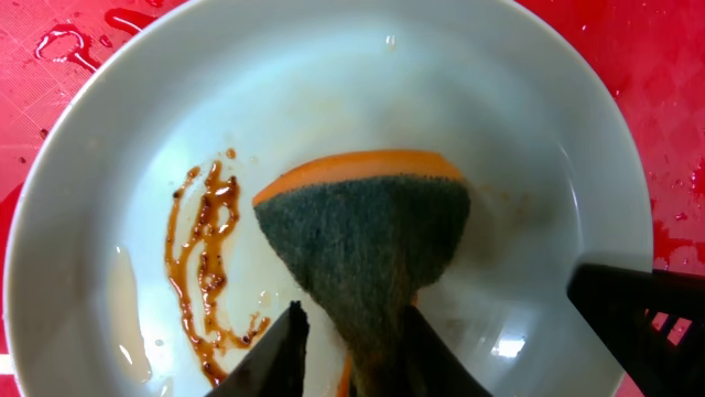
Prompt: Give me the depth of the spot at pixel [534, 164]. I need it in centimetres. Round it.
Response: 12 centimetres

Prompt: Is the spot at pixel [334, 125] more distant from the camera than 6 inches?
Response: No

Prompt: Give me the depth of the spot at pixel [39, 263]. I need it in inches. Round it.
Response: 4 inches

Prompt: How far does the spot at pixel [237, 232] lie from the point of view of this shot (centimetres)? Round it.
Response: 11 centimetres

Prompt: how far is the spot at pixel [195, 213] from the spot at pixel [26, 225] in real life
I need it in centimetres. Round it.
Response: 4 centimetres

